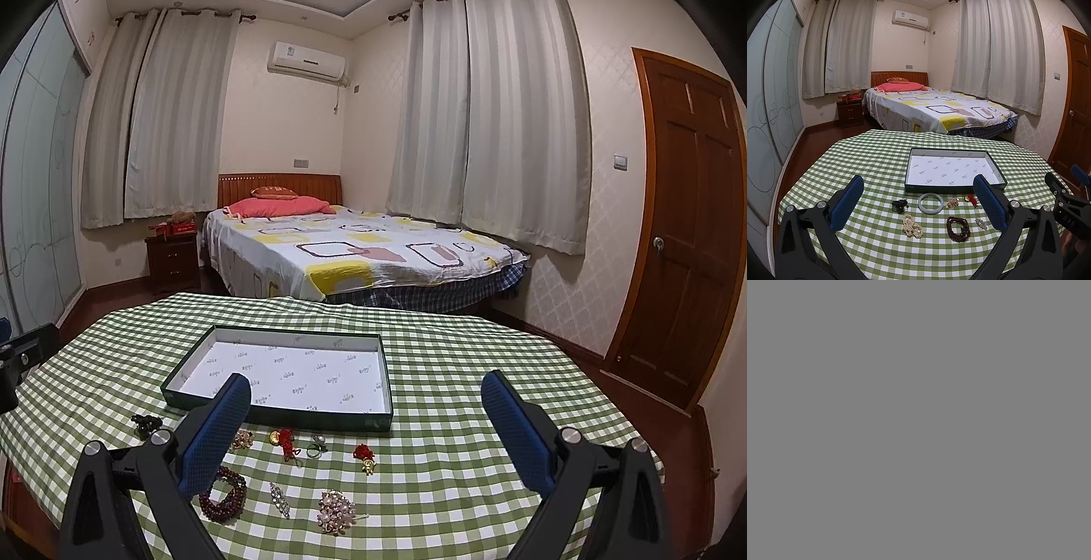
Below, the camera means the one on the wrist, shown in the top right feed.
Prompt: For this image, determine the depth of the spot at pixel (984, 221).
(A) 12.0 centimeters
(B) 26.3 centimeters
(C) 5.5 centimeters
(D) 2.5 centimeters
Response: B

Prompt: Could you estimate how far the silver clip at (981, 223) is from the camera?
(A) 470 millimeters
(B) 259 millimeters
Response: B

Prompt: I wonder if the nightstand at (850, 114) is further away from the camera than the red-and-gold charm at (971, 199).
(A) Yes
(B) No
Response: A

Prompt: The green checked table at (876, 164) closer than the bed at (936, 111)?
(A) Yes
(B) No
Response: A

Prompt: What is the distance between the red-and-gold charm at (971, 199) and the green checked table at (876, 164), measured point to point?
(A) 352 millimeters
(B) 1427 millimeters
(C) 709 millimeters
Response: A

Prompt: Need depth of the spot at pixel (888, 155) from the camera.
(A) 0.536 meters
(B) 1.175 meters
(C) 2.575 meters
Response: A

